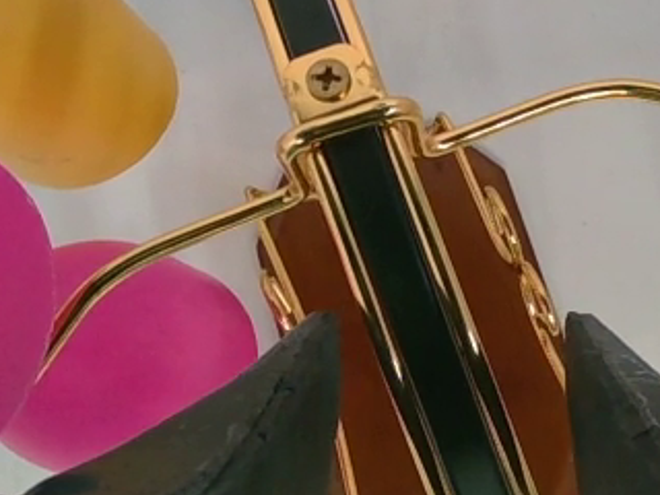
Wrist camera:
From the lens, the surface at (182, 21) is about 48.7 cm away.
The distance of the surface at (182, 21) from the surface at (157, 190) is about 10.3 cm.
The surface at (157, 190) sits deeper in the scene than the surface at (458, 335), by 32.7 cm.
